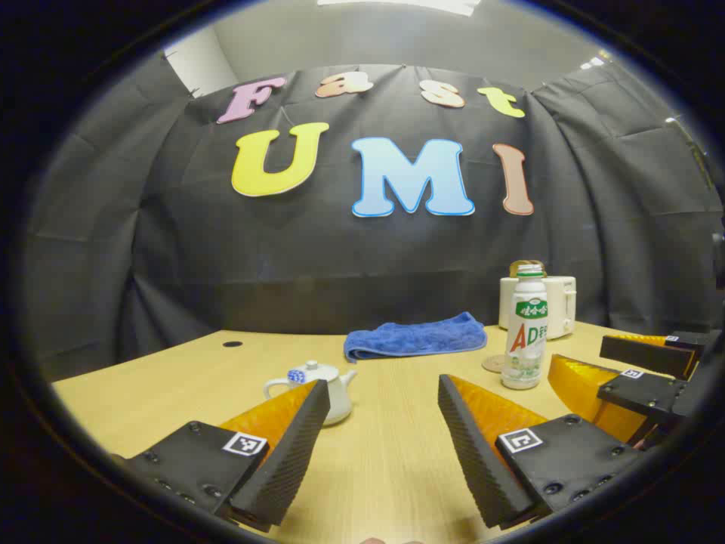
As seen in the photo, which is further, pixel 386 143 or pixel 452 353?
pixel 386 143

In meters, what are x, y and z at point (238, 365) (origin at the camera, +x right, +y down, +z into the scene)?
(-0.286, 0.234, 0.461)

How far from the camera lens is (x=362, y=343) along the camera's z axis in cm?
52.6

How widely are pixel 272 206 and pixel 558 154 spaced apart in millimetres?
1169

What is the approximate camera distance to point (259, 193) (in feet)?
2.296

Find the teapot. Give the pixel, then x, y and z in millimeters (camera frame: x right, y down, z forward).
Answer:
[338, 405], at (-33, 187, 261)

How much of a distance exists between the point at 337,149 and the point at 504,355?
81.8cm

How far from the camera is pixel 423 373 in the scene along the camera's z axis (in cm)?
41.1

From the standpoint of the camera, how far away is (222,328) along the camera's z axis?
2.459ft

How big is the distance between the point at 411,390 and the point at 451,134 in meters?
0.904

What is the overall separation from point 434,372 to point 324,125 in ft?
3.008

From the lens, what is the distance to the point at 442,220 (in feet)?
2.291

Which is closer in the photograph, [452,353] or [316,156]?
[452,353]

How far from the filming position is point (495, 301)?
698 mm

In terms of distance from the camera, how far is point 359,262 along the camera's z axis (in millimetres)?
707

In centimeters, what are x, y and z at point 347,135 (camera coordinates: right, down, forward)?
(-6.4, -53.3, 71.8)

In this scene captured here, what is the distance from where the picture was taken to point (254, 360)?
0.504 metres

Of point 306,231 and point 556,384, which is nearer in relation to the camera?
point 556,384
